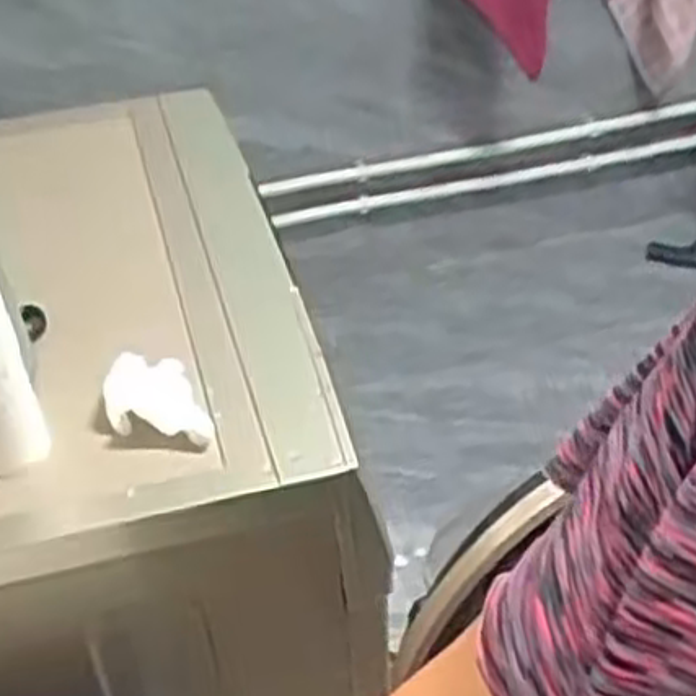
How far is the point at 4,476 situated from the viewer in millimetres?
691

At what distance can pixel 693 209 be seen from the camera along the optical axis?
220.7cm

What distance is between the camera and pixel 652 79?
7.015 feet

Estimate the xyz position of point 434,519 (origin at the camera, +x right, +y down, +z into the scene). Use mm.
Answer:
(150, 297, 1887)

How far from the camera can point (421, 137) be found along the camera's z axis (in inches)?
75.06

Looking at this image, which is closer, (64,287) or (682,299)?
(64,287)

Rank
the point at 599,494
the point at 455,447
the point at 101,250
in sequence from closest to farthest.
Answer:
the point at 599,494 < the point at 101,250 < the point at 455,447

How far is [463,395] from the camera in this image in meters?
1.976

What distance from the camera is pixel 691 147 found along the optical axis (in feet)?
7.232

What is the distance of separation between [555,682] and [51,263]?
0.897 meters

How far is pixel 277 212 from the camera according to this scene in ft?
6.337

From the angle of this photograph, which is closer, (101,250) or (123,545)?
(123,545)

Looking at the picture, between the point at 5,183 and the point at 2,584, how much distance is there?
1.536 feet

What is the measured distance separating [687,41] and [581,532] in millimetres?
2006

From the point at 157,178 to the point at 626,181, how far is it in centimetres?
129.2

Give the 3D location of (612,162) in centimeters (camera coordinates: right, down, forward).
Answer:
(49.8, -34.8, 210.1)

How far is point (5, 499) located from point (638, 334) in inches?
60.33

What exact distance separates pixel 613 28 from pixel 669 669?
6.482 feet

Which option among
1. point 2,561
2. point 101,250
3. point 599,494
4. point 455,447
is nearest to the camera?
point 599,494

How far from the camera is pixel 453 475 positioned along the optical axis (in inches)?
75.07

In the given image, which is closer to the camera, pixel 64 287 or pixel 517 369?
pixel 64 287

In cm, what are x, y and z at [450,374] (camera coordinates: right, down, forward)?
(18.6, 4.8, 199.5)

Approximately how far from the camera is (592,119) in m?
2.063
